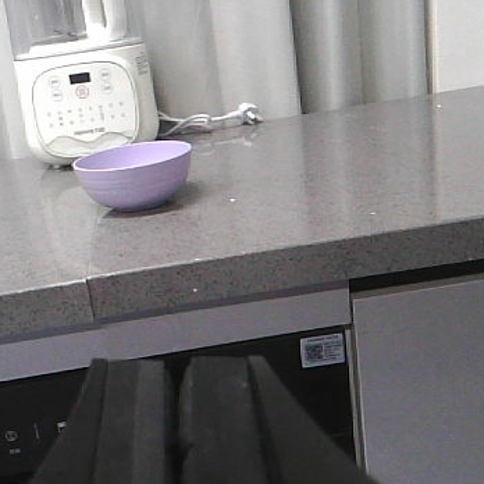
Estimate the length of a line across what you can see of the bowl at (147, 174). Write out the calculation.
Physical size ≈ 11.6 cm
Endpoints: (81, 184), (188, 169)
Size in the image = √((188 − 81)² + (184 − 169)²) = 108 px
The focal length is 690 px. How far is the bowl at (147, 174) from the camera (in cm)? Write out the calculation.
Distance = focal length × physical size ÷ size in the image = 690 × 11.6 ÷ 108 = 74.1 cm
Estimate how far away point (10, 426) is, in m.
0.633
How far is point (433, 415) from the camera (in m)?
0.644
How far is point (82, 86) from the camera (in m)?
0.978
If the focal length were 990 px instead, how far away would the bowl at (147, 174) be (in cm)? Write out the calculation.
Distance = focal length × physical size ÷ size in the image = 990 × 11.6 ÷ 108 = 106.3 cm
